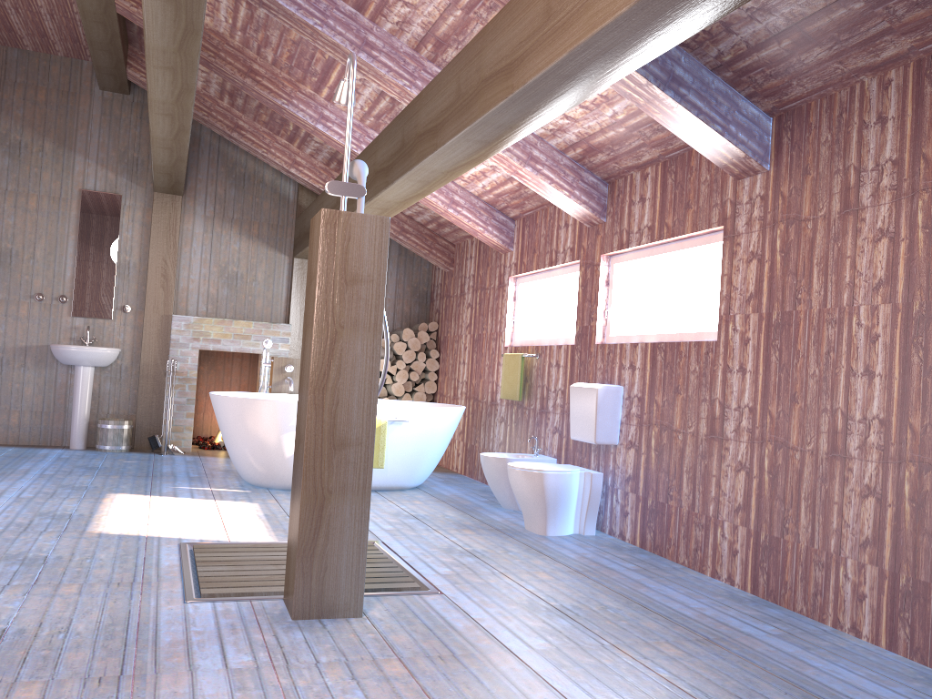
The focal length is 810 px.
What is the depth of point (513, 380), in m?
6.25
